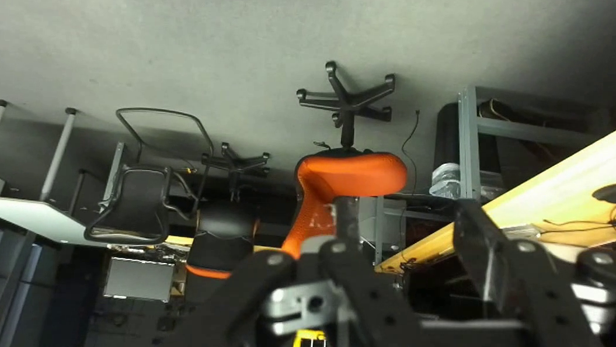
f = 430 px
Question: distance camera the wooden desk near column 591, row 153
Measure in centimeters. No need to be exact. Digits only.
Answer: 130

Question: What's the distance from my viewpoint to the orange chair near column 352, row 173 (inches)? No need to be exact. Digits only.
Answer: 89

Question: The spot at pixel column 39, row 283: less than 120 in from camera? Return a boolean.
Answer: false

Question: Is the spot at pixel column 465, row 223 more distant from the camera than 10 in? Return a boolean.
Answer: false

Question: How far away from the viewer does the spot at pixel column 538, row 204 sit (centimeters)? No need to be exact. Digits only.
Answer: 168

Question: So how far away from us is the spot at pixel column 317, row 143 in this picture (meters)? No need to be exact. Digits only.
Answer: 3.35

